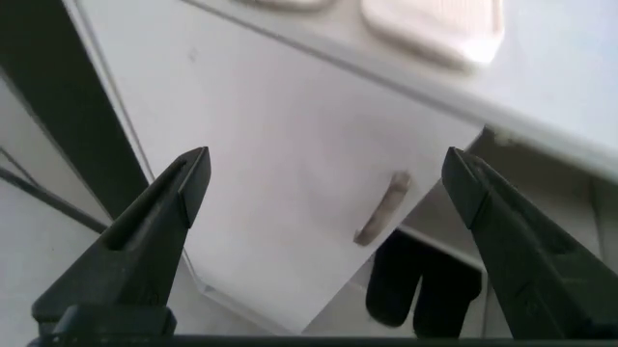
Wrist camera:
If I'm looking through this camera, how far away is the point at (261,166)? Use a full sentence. The point at (261,166) has a depth from the camera of 303 mm.
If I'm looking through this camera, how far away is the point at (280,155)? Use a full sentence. The point at (280,155) has a depth from the camera of 281 mm.
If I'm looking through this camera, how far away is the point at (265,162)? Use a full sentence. The point at (265,162) has a depth from the camera of 297 mm.
